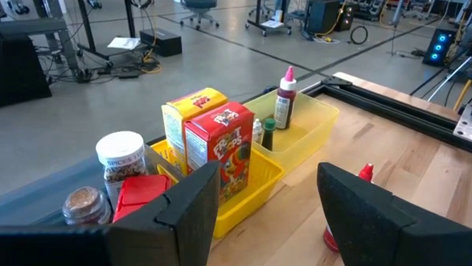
The forward offset of the yellow tray at (265, 171) from the gripper's fingertips along the gripper's axis is 206 mm.
The forward offset of the red-capped bottle at (285, 98) from the gripper's fingertips along the gripper's axis is 359 mm.
The forward offset of the spice jar at (85, 209) from the gripper's fingertips along the gripper's axis is 112 mm.
Laterally, the spice jar at (85, 209) lies away from the gripper tips by 167 mm to the left.
Measured sideways from the fingers, the position of the red-capped bottle at (285, 98) is 60 mm to the right.
